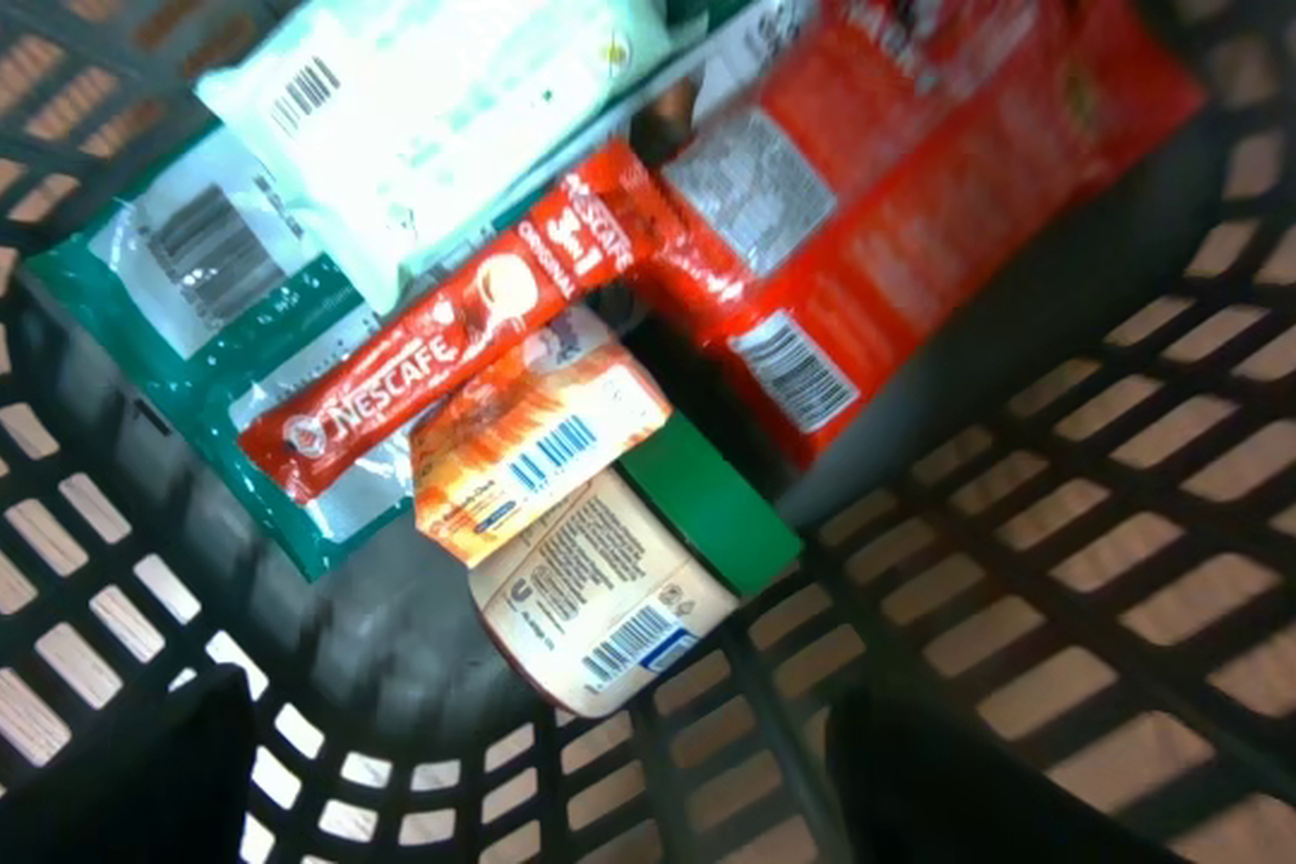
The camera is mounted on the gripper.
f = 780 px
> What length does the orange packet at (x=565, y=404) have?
7.3 cm
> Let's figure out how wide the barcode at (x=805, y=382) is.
2.0 cm
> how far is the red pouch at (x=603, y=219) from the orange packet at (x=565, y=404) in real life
5.6 cm
